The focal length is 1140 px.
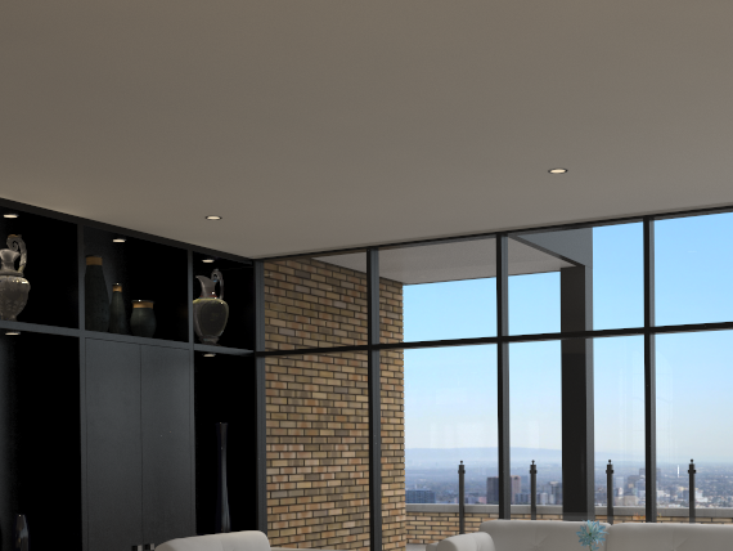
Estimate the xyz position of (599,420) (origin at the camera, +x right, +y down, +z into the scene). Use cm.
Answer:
(148, 91, 714)

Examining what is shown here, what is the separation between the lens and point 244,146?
551 cm

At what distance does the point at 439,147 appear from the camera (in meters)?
5.55

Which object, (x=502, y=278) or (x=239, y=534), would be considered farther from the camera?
(x=502, y=278)

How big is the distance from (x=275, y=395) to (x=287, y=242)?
3.93 ft

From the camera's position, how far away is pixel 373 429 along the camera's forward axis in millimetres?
7893

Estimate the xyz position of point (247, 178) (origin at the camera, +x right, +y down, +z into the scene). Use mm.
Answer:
(-622, -497, 6124)

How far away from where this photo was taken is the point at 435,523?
25.0ft

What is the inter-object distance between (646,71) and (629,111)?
0.51m

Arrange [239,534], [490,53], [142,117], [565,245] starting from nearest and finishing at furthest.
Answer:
1. [490,53]
2. [142,117]
3. [239,534]
4. [565,245]

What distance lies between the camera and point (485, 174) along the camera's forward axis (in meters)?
6.08

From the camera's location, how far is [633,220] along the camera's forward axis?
7.20 meters

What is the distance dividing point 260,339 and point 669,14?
5.09m

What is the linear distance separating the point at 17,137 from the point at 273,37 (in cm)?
174

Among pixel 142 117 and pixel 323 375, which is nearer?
pixel 142 117

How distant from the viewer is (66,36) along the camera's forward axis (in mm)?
4109

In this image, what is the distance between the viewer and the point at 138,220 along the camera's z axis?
23.6 ft

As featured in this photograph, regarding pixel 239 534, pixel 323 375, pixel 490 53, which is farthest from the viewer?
pixel 323 375

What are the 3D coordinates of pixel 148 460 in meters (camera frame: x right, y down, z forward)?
(-1.42, 1.19, 7.32)

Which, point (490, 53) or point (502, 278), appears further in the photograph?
point (502, 278)

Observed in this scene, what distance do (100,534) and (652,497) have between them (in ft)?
11.2

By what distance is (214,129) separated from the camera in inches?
206

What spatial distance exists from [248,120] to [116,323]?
277 cm
